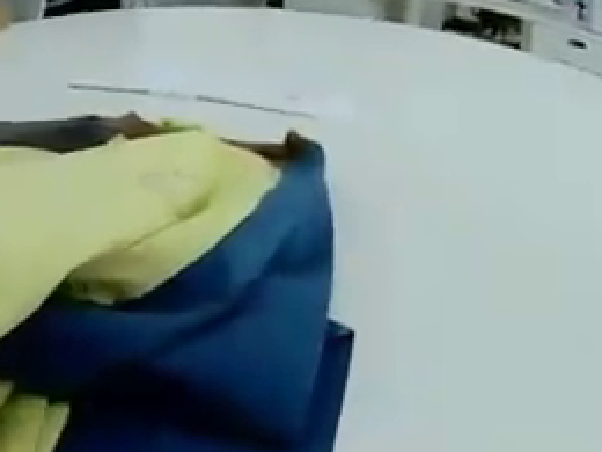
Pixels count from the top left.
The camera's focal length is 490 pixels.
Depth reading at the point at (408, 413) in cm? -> 15cm.
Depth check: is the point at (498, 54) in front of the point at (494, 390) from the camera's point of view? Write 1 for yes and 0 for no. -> 0
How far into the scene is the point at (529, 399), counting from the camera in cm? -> 15cm.
